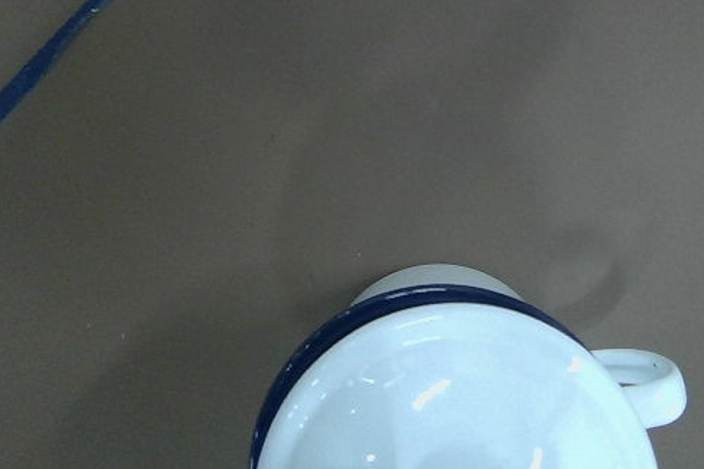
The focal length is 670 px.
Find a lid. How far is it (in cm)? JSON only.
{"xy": [496, 378], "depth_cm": 16.7}
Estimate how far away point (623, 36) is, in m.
0.287
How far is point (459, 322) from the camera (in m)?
0.171
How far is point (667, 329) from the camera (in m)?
0.284
